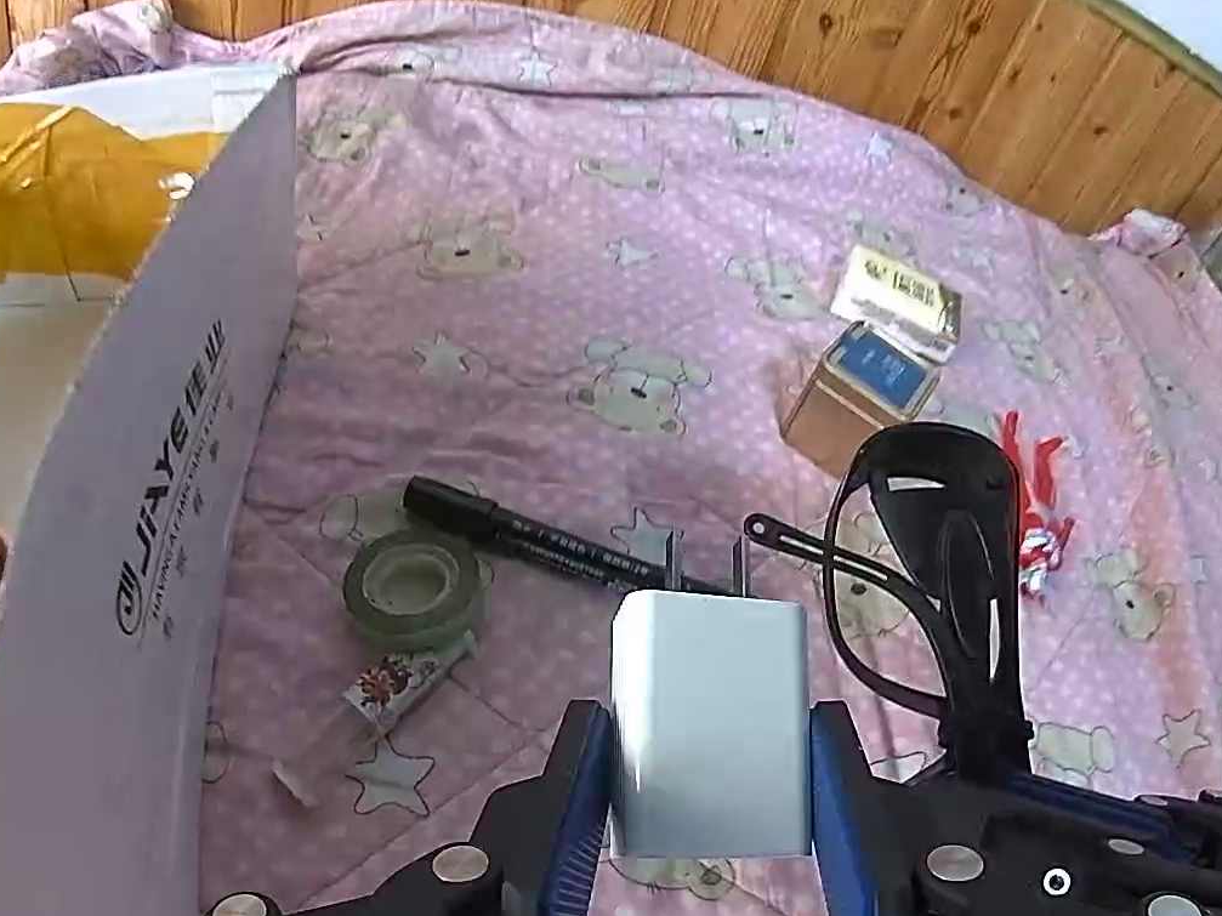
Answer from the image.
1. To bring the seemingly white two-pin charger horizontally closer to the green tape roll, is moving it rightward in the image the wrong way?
yes
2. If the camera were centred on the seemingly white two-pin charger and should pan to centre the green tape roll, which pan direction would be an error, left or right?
right
